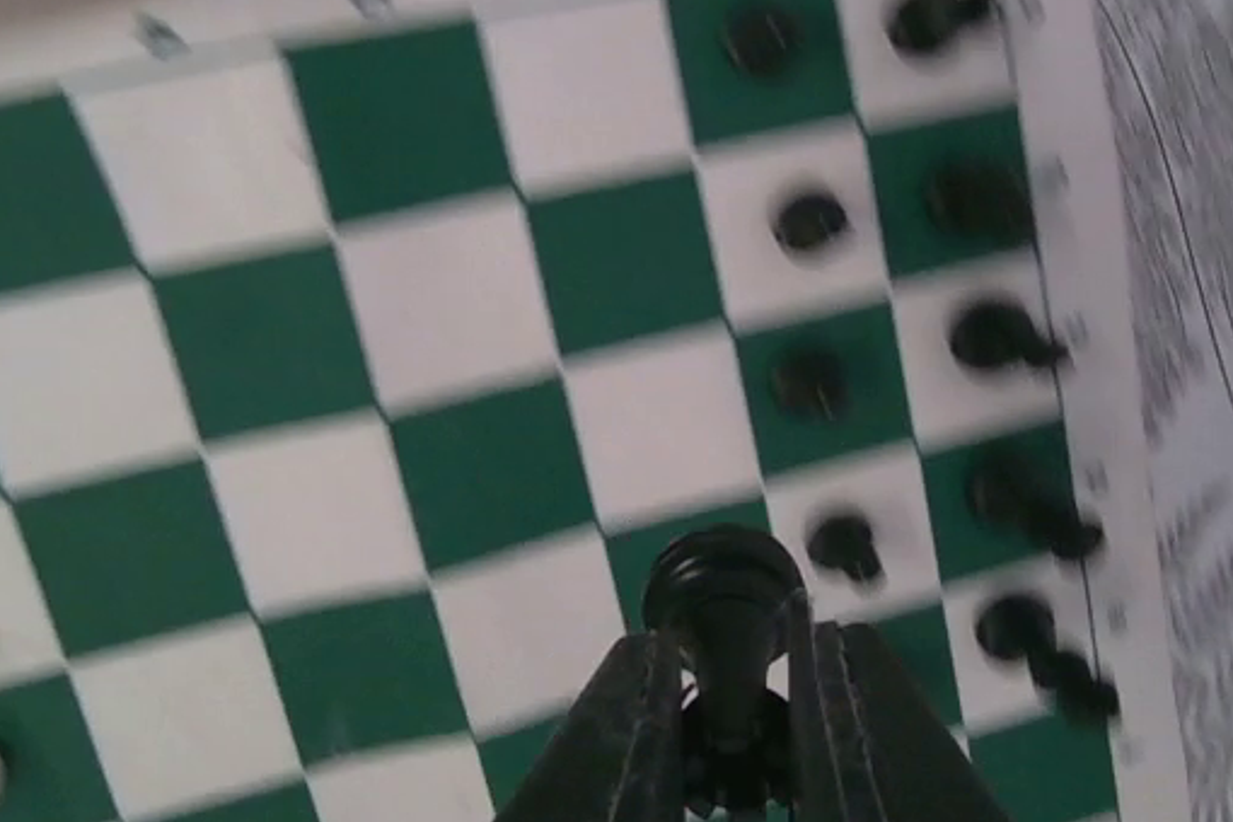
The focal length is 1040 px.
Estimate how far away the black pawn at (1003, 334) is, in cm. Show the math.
Actual size ≈ 2.0 cm
Edges: (948, 334), (1043, 334)
Size in the image = 1043 - 948 = 95 px
Distance from the camera = focal length * actual size / size in the image = 1040 * 2.0 / 95 = 21.9 cm
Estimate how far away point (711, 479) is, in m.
0.230
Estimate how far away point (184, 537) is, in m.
0.209
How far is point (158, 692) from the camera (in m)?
0.213
